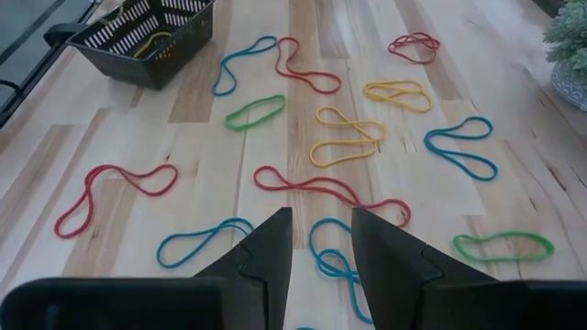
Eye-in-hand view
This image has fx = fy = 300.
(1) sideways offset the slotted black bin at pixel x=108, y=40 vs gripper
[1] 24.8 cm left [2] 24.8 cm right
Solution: [1] 24.8 cm left
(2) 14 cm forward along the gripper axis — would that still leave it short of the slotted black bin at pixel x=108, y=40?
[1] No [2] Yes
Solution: [2] Yes
